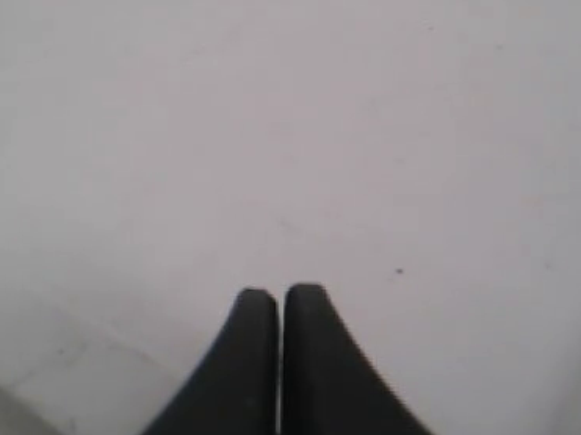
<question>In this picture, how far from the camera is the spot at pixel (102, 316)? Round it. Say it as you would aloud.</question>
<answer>Fifteen centimetres</answer>
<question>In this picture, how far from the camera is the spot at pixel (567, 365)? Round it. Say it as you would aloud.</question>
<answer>Thirteen centimetres</answer>
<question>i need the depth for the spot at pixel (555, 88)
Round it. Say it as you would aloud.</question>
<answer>Nineteen centimetres</answer>
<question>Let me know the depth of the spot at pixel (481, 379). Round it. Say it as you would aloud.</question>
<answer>Thirteen centimetres</answer>
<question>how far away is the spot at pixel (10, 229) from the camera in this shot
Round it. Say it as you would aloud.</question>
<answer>Eighteen centimetres</answer>
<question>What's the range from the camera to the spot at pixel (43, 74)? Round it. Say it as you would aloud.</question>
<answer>Twenty-five centimetres</answer>
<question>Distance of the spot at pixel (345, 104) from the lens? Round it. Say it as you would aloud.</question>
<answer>Twenty-one centimetres</answer>
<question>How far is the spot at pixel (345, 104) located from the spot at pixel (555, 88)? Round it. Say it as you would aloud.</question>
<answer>Five centimetres</answer>
